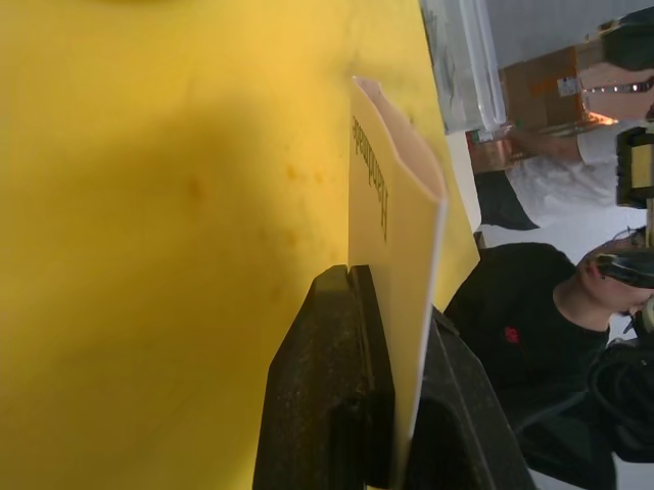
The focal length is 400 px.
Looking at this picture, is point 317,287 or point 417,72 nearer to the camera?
point 317,287

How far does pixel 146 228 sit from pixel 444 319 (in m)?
0.068

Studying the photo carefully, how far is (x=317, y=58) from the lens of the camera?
16.7 centimetres

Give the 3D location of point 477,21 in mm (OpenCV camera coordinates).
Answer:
(154, -233, 411)

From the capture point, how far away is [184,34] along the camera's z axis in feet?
0.353

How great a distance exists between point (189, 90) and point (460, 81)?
0.355 m

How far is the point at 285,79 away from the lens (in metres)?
0.145

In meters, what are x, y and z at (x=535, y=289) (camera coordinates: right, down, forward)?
(0.473, 0.096, 0.914)

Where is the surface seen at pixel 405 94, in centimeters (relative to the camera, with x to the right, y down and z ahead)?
(5.1, -10.2, 26.7)

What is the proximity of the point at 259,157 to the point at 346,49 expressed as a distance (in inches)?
3.87

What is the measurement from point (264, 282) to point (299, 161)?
0.050m

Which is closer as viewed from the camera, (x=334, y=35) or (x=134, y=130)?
(x=134, y=130)

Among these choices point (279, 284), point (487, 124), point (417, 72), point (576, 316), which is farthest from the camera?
point (576, 316)

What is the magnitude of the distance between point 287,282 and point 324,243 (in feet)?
0.094

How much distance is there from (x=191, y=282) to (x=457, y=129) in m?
0.362

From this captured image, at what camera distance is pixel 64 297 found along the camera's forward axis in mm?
77

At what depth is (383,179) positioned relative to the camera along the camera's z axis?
0.216 feet

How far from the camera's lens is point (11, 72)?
72 millimetres

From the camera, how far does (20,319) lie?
0.071m

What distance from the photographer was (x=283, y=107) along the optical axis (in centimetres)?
14.3

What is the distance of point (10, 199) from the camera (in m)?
0.070

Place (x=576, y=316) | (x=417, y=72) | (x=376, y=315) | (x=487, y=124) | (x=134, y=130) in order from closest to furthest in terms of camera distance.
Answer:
(x=376, y=315) → (x=134, y=130) → (x=417, y=72) → (x=487, y=124) → (x=576, y=316)

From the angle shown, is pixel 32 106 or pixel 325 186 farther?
pixel 325 186
